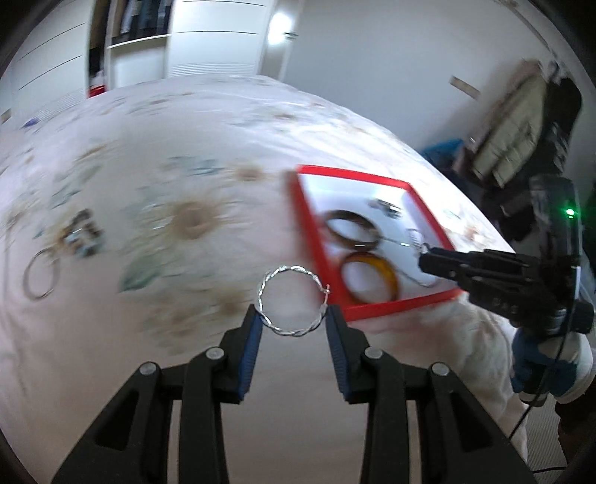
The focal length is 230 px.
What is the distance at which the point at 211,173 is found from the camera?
0.927 ft

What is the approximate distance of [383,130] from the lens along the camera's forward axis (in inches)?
22.36

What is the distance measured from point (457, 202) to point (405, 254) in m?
0.276

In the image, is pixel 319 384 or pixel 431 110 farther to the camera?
pixel 431 110

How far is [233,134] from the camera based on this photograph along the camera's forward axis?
1.228ft

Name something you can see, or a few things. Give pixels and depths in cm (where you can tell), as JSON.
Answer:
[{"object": "blurred amber bangle", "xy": [369, 277]}, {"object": "thin chain", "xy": [404, 244]}, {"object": "red tray", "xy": [395, 303], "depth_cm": 19.8}, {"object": "floral bedspread", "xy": [179, 179], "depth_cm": 26.1}, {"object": "twisted silver hoop", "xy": [292, 302]}, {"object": "large plain silver hoop", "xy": [39, 277]}]

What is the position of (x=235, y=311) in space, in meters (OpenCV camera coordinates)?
(-0.052, 0.053, 0.191)

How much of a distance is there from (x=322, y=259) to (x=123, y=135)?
1.484 feet

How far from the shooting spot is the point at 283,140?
0.393 metres

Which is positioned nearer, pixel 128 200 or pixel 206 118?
pixel 128 200

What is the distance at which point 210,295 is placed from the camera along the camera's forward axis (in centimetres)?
19.6

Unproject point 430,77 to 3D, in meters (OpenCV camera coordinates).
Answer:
(1.069, -1.374, 1.181)

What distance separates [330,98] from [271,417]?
8.601 ft

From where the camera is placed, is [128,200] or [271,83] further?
[271,83]

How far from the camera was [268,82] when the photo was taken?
2.755 ft

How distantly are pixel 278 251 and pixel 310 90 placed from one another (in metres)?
2.717

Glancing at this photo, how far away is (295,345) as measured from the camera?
0.606 feet

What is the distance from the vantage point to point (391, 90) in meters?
1.507
